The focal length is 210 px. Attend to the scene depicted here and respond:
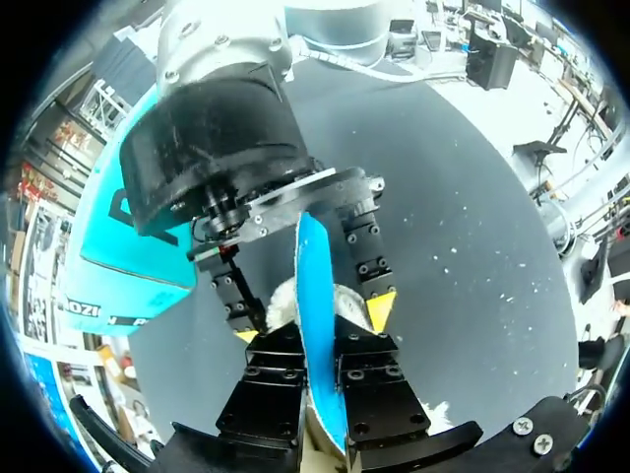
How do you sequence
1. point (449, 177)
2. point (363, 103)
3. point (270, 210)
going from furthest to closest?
point (363, 103) → point (449, 177) → point (270, 210)

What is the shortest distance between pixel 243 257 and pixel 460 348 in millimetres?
225

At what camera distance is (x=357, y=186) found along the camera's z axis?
10.2cm

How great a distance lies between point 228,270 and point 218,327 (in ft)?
0.353

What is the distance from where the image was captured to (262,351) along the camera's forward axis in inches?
3.10

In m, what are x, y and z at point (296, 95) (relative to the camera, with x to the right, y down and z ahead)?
(-0.039, -0.242, 0.281)

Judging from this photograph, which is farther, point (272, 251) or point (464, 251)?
point (272, 251)

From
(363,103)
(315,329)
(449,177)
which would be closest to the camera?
(315,329)

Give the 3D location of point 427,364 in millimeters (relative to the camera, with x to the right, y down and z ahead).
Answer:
(88, 100, 133)

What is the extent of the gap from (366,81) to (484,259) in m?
0.301

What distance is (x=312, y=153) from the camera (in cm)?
22.6

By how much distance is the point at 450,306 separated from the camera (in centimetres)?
14.2

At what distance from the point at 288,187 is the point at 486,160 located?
0.224m

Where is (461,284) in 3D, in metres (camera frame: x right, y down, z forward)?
(0.119, 0.036, 0.145)

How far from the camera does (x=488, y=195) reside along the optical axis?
157 mm

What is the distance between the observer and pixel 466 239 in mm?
153

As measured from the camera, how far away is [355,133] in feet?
0.722

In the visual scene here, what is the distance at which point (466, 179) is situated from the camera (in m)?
0.168

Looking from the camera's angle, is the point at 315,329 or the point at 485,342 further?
the point at 485,342

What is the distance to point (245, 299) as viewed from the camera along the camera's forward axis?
136 mm

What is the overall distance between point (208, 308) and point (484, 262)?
0.941 feet

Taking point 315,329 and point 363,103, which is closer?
point 315,329

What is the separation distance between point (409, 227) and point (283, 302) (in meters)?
0.123
